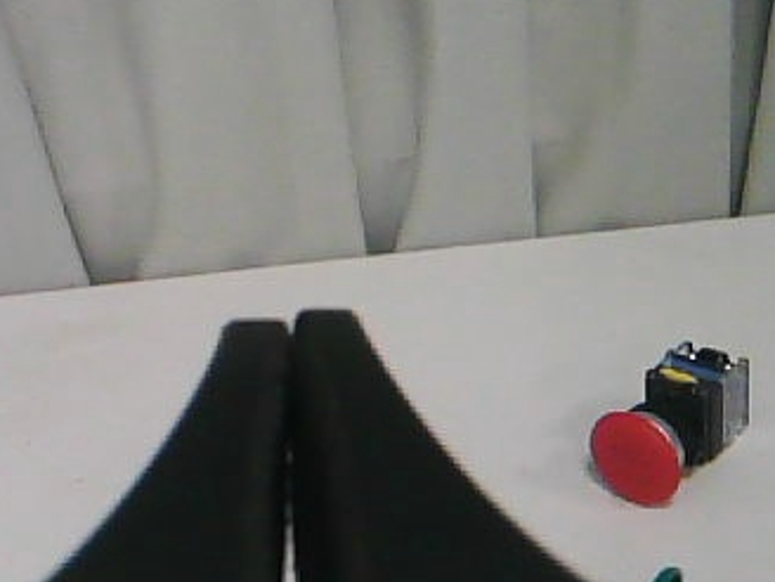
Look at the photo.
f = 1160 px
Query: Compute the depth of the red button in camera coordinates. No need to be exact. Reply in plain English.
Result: From the look of it, the red button is 18 inches from the camera.
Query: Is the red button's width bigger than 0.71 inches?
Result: yes
